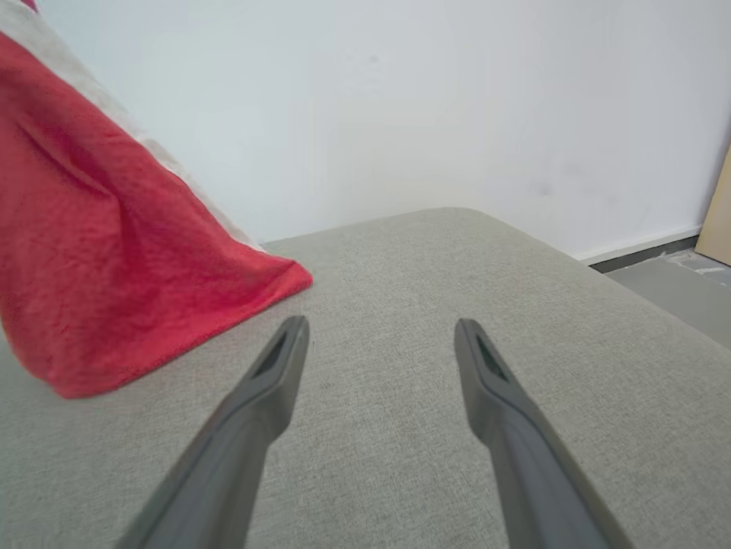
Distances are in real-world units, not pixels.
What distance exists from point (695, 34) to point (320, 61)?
0.77 metres

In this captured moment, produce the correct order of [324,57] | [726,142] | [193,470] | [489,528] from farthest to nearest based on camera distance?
[726,142] > [324,57] > [489,528] > [193,470]

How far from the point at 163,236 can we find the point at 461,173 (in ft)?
1.87

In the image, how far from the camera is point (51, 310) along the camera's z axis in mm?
234

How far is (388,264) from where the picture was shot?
375 mm

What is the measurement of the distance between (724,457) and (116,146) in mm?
381

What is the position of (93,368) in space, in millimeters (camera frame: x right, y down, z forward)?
(-174, 60, 245)

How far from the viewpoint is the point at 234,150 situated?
580 mm

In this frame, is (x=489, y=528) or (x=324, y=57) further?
(x=324, y=57)

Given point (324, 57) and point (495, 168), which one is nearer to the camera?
point (324, 57)

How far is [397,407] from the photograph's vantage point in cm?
22.3

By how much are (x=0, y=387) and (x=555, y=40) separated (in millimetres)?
854

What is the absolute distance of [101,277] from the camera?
0.786ft

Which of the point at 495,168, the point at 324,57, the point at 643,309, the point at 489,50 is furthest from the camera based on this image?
the point at 495,168

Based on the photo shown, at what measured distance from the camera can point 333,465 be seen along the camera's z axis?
7.75 inches

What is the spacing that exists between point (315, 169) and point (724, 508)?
59.8 cm

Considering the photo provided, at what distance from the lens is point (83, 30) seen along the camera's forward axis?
47.0 centimetres

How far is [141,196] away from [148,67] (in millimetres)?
386

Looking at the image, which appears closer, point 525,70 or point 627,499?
point 627,499

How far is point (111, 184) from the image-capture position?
232 millimetres

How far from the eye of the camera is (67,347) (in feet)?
0.78

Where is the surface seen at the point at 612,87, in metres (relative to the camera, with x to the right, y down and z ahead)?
(0.487, -0.369, 0.702)

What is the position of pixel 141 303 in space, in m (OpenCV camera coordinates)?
(-0.152, 0.020, 0.261)
